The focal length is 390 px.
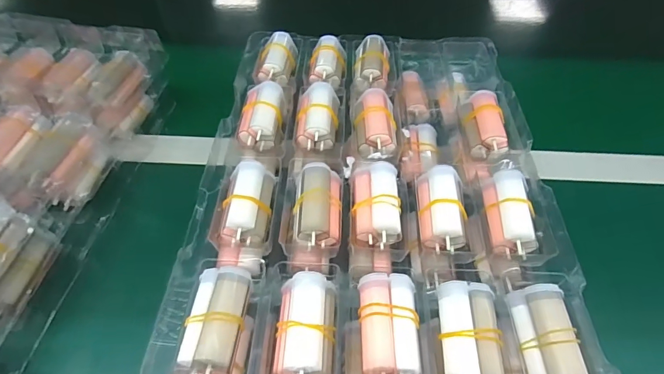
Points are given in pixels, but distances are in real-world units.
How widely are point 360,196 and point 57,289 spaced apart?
25.4cm

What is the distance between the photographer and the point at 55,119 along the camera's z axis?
14.35 inches

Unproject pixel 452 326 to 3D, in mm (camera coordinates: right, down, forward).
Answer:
(76, 88, 245)

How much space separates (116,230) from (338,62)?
0.916 feet

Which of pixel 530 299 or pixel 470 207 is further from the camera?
pixel 470 207

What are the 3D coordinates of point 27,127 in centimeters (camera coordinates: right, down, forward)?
(-27.1, -5.3, 34.7)

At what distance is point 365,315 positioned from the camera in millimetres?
245

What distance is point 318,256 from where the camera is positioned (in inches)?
12.20

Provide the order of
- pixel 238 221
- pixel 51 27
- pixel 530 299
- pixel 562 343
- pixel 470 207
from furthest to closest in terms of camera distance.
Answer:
pixel 51 27 > pixel 470 207 > pixel 238 221 > pixel 530 299 > pixel 562 343

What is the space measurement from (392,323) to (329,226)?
0.285 ft

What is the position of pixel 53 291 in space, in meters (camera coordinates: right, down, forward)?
(-0.222, 0.084, 0.311)

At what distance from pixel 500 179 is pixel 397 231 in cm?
9.7

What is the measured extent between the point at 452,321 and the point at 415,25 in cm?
127.4

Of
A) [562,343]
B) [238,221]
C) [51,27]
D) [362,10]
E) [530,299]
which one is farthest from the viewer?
[362,10]

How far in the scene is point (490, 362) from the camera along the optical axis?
0.740ft

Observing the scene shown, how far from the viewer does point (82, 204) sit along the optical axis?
1.125ft

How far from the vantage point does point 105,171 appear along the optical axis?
0.37 meters

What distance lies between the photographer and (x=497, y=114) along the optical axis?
34.6 centimetres

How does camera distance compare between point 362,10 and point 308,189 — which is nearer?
point 308,189

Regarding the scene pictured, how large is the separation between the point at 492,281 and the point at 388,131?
149mm

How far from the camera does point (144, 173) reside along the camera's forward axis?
1.317 feet

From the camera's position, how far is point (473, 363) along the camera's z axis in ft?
0.74

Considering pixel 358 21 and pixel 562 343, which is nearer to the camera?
pixel 562 343
